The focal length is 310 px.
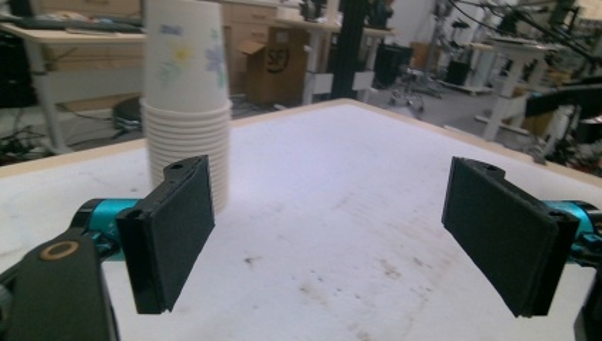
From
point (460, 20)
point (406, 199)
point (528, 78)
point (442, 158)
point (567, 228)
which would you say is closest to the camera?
point (567, 228)

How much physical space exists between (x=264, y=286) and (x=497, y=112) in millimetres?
2679

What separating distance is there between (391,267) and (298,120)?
1.198ft

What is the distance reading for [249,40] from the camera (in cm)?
283.7

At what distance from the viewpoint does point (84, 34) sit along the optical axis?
1.164 m

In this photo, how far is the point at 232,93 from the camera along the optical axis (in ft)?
9.723

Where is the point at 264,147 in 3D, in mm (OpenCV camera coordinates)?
(-52, -33, 445)

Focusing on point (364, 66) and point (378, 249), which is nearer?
point (378, 249)

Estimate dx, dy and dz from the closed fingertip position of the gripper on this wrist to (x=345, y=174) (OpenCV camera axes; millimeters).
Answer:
(48, -3, 286)

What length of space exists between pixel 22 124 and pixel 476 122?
3707 millimetres

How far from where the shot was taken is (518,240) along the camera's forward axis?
0.071m

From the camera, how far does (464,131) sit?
9.159ft

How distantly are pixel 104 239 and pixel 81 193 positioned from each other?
0.280 meters

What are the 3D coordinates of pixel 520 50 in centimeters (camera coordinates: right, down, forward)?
(100.5, -55.0, 140.2)

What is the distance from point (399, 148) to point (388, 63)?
12.923ft

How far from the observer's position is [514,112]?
252.7 cm

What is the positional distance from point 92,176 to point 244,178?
0.160 metres

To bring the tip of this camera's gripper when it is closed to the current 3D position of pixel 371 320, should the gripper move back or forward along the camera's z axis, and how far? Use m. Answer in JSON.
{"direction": "forward", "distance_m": 0.098}

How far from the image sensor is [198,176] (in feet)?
0.302

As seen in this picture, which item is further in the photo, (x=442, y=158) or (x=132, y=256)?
(x=442, y=158)

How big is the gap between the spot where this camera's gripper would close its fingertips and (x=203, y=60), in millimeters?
168

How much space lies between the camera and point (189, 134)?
24.4 cm

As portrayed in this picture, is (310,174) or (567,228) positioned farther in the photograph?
(310,174)

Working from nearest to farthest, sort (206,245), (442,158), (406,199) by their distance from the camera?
(206,245) < (406,199) < (442,158)

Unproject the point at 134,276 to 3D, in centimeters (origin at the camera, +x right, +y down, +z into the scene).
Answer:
(-3.7, 2.4, 6.9)

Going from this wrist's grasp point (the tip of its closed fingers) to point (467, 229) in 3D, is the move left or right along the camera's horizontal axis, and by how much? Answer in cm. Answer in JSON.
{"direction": "right", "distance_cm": 4.0}

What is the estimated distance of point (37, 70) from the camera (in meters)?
1.349
